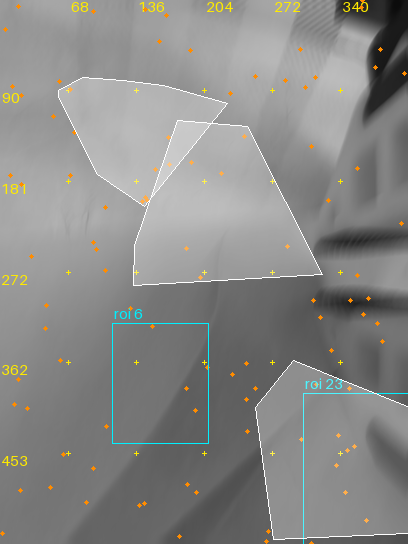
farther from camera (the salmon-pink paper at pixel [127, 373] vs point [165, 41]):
point [165, 41]
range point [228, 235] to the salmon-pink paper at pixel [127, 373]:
2 inches
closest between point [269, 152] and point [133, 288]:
point [133, 288]
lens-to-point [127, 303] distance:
3 inches
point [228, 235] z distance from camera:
4 inches
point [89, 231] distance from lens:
4 inches
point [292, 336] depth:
3 inches
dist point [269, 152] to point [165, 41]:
7 inches
